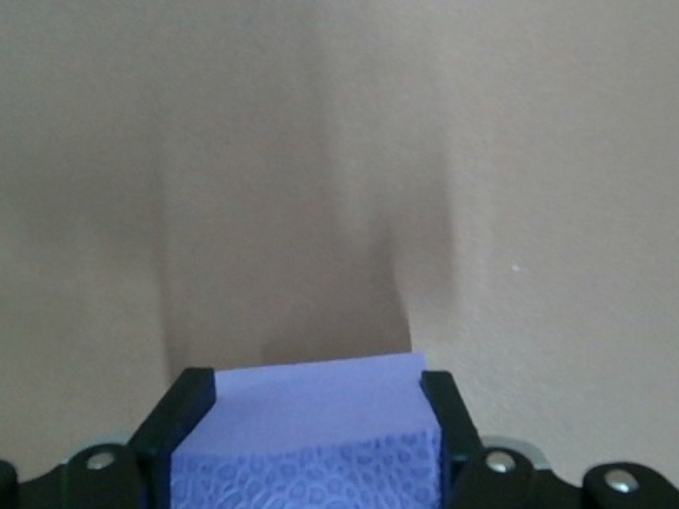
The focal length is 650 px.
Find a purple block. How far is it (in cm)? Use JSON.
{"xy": [309, 473], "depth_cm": 12.6}
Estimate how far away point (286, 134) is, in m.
0.191
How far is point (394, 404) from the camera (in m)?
0.143
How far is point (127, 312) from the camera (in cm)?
19.0
